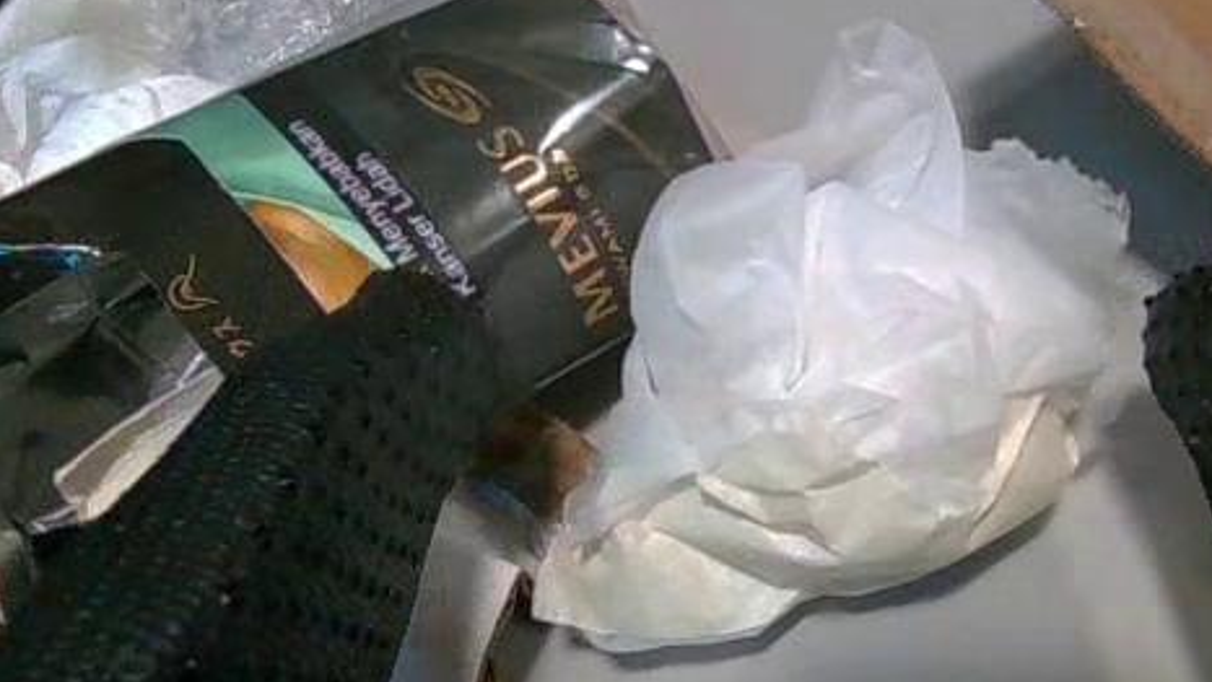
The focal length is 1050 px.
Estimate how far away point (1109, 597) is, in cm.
10.5
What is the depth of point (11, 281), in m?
0.095
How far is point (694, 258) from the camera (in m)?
0.108
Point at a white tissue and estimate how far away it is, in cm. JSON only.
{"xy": [878, 304], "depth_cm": 10.2}
